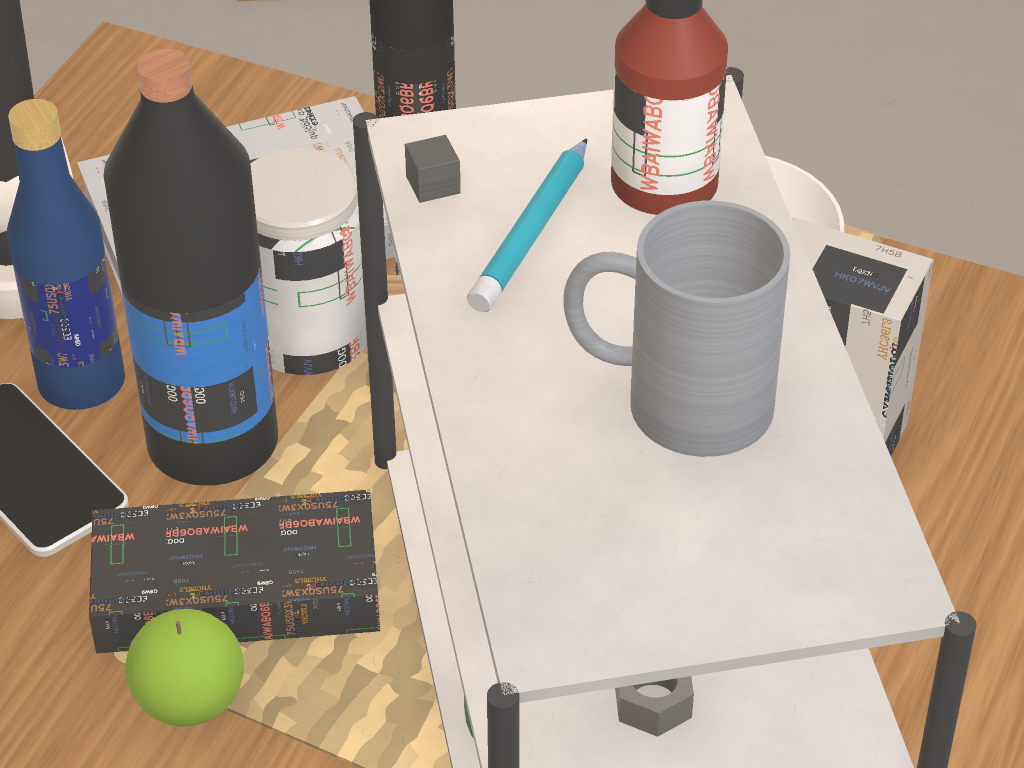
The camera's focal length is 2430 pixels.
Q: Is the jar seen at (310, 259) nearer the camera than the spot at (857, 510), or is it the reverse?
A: spot at (857, 510)
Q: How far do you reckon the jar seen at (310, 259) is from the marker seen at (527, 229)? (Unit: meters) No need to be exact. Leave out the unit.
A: 0.3
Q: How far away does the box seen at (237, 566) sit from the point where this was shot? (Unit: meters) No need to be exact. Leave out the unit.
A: 1.5
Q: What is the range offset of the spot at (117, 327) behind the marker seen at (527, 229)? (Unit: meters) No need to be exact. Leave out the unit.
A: 0.3
